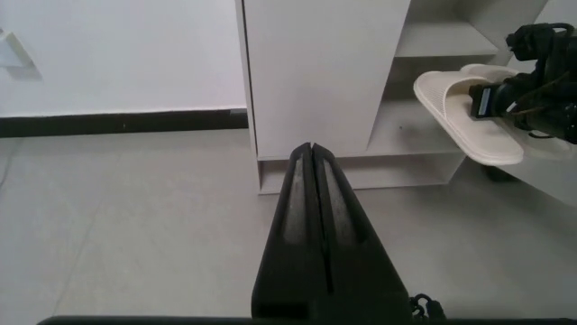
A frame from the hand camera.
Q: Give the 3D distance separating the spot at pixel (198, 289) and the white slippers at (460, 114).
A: 517mm
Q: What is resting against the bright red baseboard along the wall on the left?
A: The baseboard is black, not red.
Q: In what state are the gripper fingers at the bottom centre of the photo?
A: Closed together
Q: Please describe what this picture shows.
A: A dark gripper points across a pale floor towards a light-coloured cabinet with shelves, while a black mechanism at the right is beside a white, slipper-like object.
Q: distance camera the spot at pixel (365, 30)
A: 399mm
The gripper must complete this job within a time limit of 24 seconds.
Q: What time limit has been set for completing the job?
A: 24 seconds
